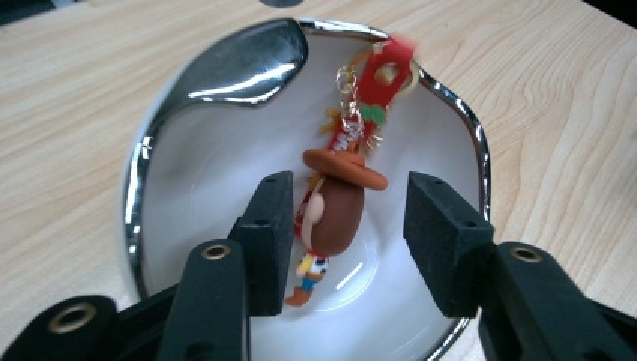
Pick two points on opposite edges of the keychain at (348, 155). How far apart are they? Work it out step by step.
Real span ~ 10.6 cm
Opposite edges: (305, 303), (383, 40)
Apparent span = sqrt((383 - 305)**2 + (303 - 40)**2) = 274 px
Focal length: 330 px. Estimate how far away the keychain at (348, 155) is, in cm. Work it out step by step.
Depth = focal length * real span / apparent span = 330 * 10.6 / 274 = 12.8 cm
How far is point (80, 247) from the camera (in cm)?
17.8
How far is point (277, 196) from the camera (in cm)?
8.8
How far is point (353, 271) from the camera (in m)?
0.170
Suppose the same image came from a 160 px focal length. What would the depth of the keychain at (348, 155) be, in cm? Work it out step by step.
Depth = focal length * real span / apparent span = 160 * 10.6 / 274 = 6.2 cm
